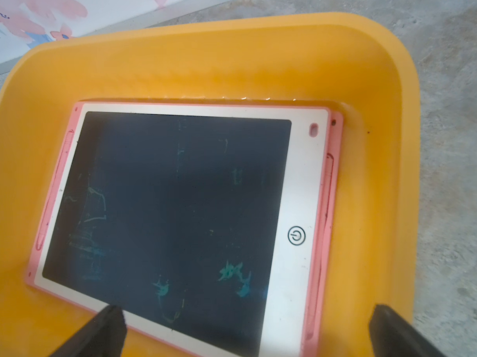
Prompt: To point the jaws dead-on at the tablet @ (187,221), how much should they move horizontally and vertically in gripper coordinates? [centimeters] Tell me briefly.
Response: It's 5.6 cm to the left and 4.4 cm down.

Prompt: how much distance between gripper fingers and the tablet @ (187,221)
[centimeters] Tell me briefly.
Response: My estimate: 13.4 cm.

